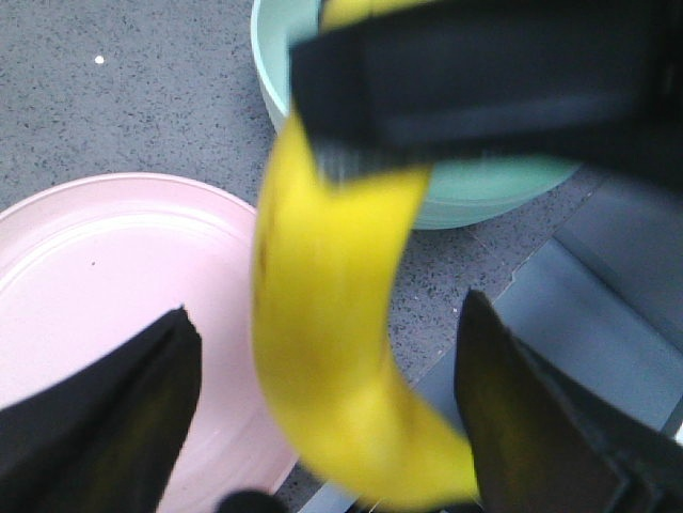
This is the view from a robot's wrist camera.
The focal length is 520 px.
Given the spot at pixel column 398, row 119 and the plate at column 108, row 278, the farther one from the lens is the plate at column 108, row 278.
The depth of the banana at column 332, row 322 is 0.115 m.
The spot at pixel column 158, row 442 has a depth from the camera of 0.096 m.
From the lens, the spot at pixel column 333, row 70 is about 0.106 m away.
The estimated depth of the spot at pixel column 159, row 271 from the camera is 0.295 m.
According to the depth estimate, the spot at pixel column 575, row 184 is 0.380 m from the camera.
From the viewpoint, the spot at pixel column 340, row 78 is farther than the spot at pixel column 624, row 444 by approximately 0.034 m.
